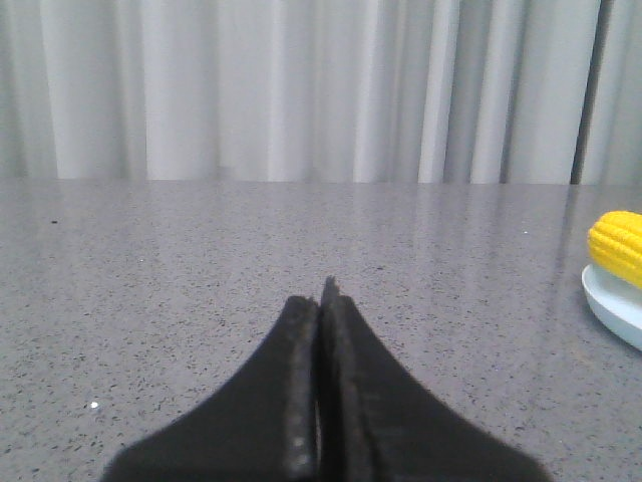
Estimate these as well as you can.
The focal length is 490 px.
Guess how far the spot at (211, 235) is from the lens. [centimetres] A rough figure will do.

Roughly 51 centimetres from the viewpoint.

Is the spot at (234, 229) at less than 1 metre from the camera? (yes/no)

Yes.

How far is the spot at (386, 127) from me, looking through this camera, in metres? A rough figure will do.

Close to 0.75 metres.

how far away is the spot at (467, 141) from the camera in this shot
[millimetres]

Close to 780 millimetres.

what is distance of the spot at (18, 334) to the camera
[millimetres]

The spot at (18, 334) sits about 320 millimetres away.

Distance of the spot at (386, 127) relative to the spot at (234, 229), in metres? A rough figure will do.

Around 0.33 metres.

